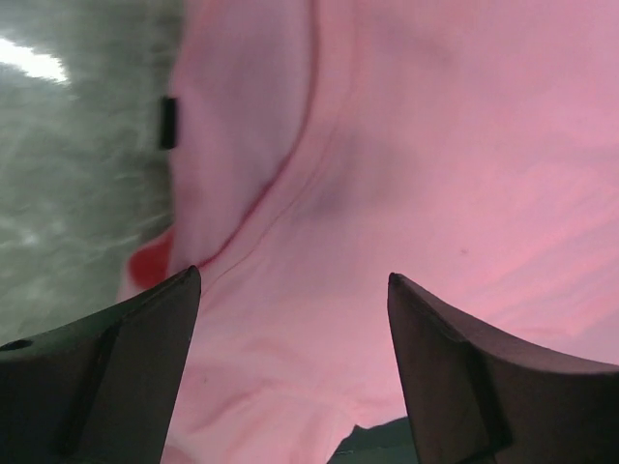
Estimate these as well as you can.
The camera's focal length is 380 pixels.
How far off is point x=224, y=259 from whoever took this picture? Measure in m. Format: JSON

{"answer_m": 0.184}

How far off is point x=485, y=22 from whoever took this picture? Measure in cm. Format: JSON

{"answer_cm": 16.0}

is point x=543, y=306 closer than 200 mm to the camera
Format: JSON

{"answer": false}

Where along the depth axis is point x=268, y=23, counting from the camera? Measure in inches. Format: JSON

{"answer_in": 5.3}

